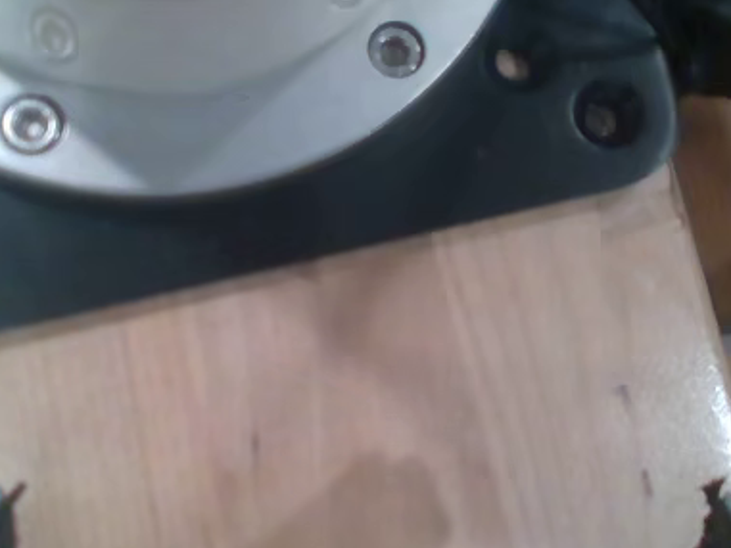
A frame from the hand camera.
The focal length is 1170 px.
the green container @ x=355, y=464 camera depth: green container not visible
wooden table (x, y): x=405, y=378
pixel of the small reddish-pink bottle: no small reddish-pink bottle in view
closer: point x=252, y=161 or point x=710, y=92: point x=252, y=161
